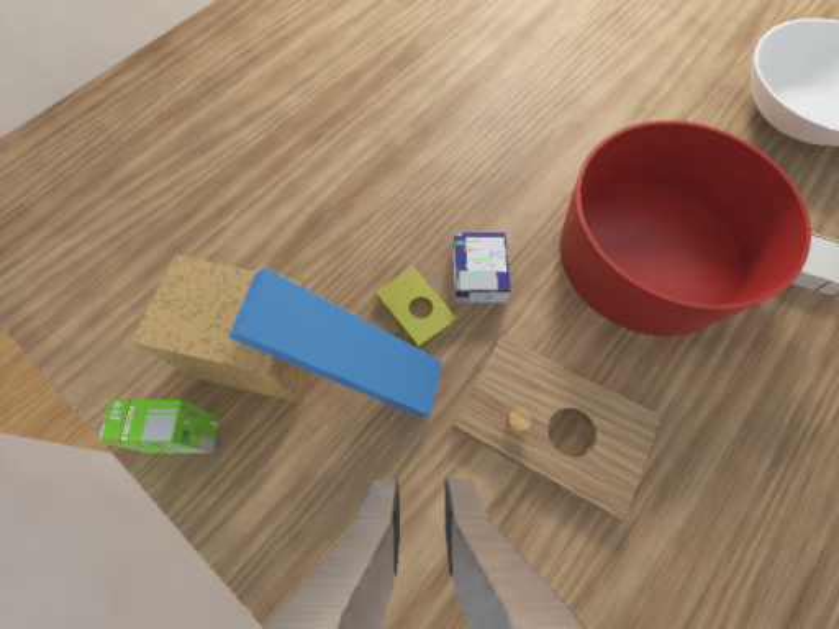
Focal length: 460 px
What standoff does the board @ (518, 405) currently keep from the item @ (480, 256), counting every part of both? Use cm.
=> 3.9
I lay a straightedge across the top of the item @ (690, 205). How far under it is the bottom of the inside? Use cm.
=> 7.2
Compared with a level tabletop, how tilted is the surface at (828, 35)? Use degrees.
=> 67
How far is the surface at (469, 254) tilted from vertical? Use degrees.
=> 90
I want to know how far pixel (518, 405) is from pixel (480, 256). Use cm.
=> 13.9
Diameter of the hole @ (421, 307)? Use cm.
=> 2.2
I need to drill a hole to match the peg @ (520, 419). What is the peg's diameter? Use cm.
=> 1.7
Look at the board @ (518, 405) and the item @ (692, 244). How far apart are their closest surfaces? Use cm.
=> 6.6
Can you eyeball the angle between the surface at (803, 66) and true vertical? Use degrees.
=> 48
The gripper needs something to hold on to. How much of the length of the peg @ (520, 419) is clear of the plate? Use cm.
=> 2.2
